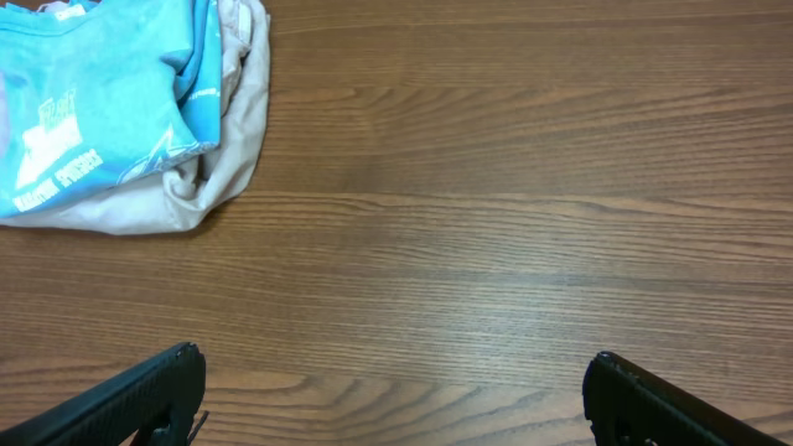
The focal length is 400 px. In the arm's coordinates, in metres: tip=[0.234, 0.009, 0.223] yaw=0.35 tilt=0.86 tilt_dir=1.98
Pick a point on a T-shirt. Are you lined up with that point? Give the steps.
T-shirt: pixel (100, 112)
Going straight down, the gripper lands at: (416, 384)
Error right in the picture ≈ -0.236 m
Error up in the picture ≈ 0.190 m
Picture right, in the arm's axes = (cos(yaw), sin(yaw)) = (cos(0.35), sin(0.35)) = (0.939, 0.343)
Picture up, in the arm's axes = (-sin(yaw), cos(yaw)) = (-0.343, 0.939)
Move = error right * picture right + error up * picture up = -0.236 * (0.939, 0.343) + 0.190 * (-0.343, 0.939) = (-0.287, 0.097) m
New position = tip + move = (0.234, 0.009) + (-0.287, 0.097) = (-0.053, 0.106) m
Distance to move = sqrt((-0.287)^2 + 0.097^2) = 0.303 m
Lined up (within 0.02 m)? 0.303 >= 0.02, so no
